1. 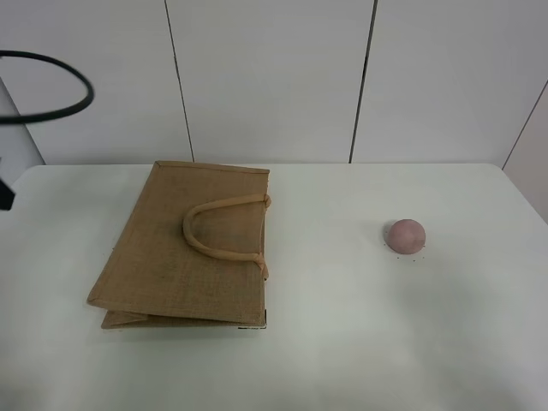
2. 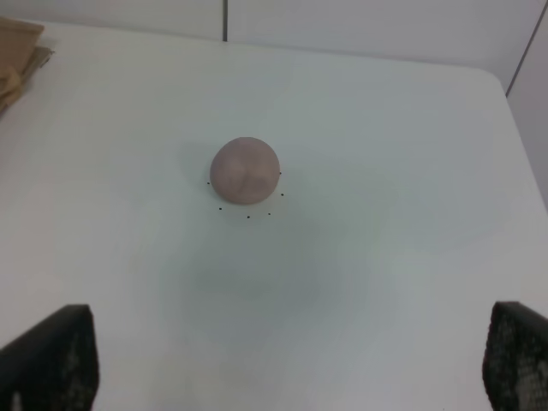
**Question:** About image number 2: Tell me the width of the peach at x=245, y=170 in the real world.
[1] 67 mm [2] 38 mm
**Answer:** [1] 67 mm

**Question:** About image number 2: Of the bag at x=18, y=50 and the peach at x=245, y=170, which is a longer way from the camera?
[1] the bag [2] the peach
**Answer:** [1] the bag

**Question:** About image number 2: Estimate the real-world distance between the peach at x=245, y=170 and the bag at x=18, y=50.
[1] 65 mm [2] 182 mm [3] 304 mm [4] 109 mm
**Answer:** [3] 304 mm

